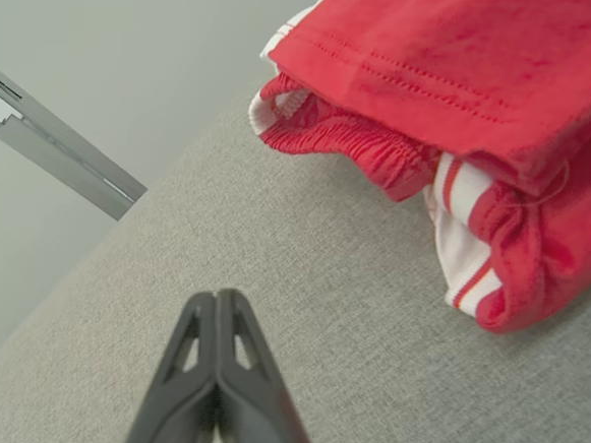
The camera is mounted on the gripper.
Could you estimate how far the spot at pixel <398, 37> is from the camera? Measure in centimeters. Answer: The depth of the spot at pixel <398, 37> is 17 cm.
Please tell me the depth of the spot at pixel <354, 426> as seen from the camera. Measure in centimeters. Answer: From the lens, the spot at pixel <354, 426> is about 18 cm away.
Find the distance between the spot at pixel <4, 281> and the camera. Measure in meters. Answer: The estimated depth of the spot at pixel <4, 281> from the camera is 0.75 m.
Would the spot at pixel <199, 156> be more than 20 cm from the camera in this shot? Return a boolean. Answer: true
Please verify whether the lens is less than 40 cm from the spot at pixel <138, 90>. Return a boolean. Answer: false
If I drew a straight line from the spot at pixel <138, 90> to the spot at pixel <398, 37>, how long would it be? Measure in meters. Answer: The 3D distance between the spot at pixel <138, 90> and the spot at pixel <398, 37> comes to 0.59 m.
